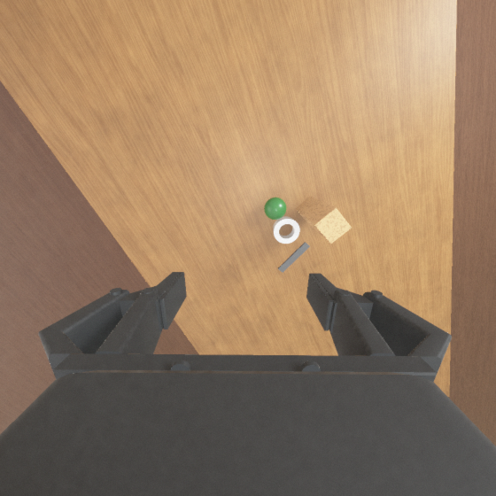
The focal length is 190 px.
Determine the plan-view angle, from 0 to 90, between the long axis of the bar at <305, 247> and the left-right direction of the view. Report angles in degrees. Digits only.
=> 50
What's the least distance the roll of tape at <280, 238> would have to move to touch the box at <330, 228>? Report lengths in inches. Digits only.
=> 0.6
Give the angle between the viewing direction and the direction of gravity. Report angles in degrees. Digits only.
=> 23
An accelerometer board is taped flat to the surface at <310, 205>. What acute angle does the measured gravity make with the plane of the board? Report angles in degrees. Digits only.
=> 0
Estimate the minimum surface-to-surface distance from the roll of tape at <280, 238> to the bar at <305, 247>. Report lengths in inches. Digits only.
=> 1.1
